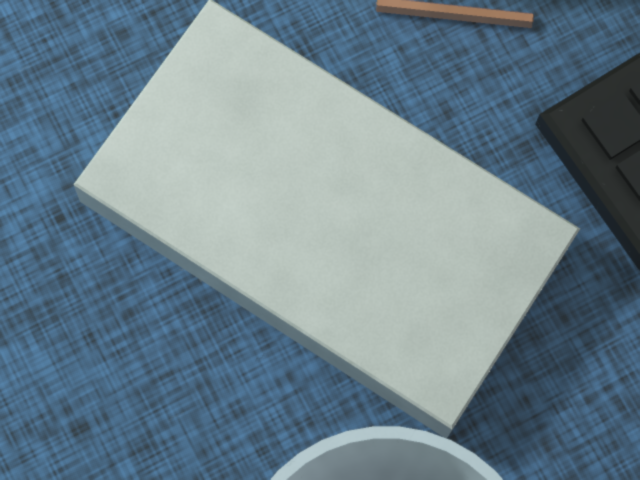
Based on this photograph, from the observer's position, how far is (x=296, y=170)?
523 mm

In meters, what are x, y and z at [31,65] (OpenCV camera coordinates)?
(-0.096, -0.058, 0.552)

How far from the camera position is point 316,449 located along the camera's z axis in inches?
16.22

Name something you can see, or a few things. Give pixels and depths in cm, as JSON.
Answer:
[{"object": "box", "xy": [326, 216], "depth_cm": 51.9}]

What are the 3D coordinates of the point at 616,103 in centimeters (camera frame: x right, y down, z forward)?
(9.6, -4.4, 53.5)

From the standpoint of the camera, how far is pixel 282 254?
51.6 cm

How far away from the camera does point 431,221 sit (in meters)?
0.520

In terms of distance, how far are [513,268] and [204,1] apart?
14.0 cm

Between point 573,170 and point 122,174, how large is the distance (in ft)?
0.478

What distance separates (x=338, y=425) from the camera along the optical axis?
0.522 metres

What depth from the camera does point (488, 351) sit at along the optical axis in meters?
0.509

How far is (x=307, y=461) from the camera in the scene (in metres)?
0.411

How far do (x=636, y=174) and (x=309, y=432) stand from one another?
13.2 cm

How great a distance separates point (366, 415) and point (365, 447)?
10.3 centimetres

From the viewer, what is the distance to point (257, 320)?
1.741 feet
